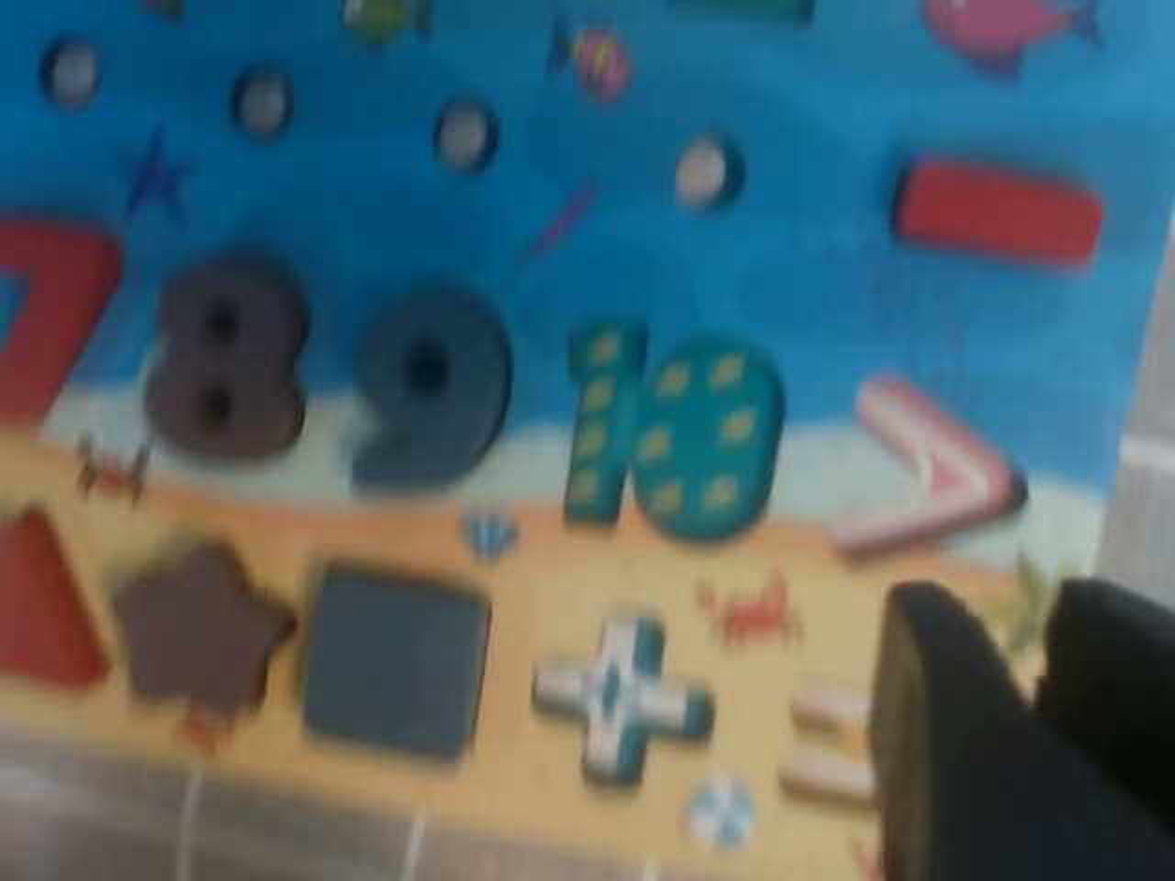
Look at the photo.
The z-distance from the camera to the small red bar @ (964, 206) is 19.5 cm.
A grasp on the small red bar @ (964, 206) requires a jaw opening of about 1.4 cm.
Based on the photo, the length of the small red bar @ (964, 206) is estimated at 3.5 cm.
